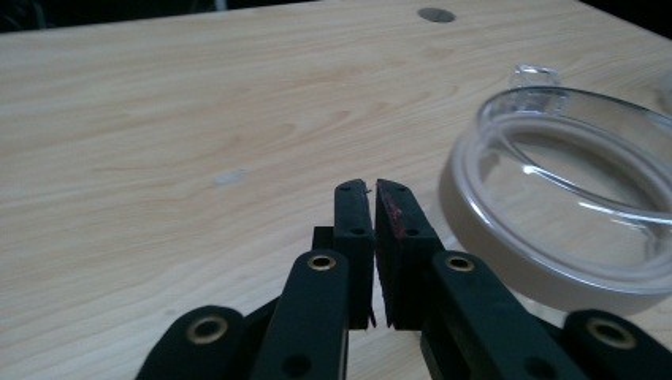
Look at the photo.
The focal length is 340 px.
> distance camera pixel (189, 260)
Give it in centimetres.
approximately 18.9 centimeters
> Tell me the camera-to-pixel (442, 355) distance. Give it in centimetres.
approximately 6.6 centimeters
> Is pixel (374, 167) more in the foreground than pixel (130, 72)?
yes
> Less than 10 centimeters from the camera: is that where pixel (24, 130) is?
no
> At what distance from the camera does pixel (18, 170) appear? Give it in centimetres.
approximately 22.4 centimeters
